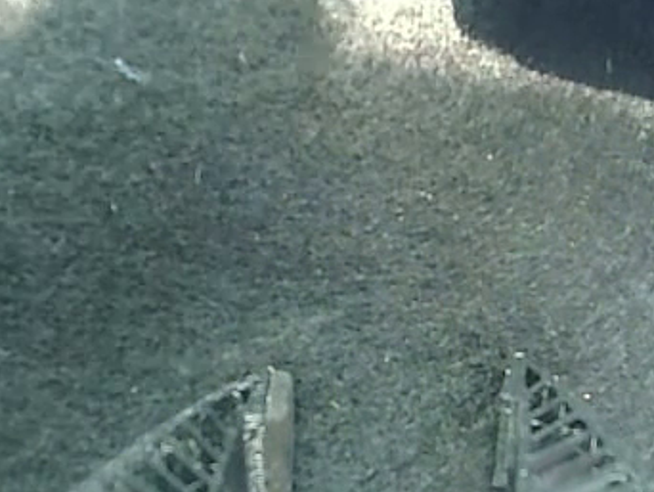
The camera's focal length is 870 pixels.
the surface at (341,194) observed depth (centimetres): 12.5
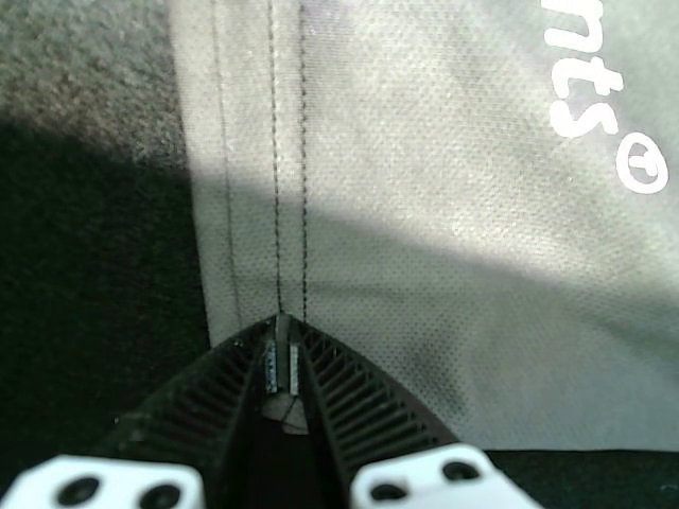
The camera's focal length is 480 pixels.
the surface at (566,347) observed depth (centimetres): 13.7
